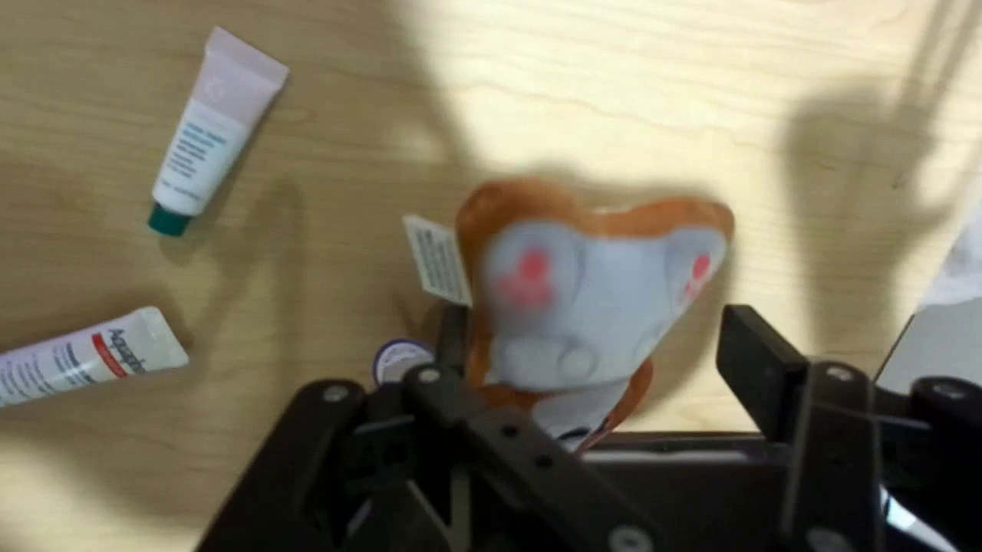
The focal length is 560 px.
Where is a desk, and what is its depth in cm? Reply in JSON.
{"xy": [583, 92], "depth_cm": 21.8}
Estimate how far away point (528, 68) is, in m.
0.21
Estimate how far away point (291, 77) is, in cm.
19.2
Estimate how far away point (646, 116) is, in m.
0.23
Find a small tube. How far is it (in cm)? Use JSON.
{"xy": [208, 138], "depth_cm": 18.6}
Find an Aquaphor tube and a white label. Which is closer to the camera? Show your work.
Aquaphor tube: pixel (93, 356), depth ~ 20.3 cm
White label: pixel (437, 257), depth ~ 22.6 cm
Depths: 20.3 < 22.6
Answer: Aquaphor tube
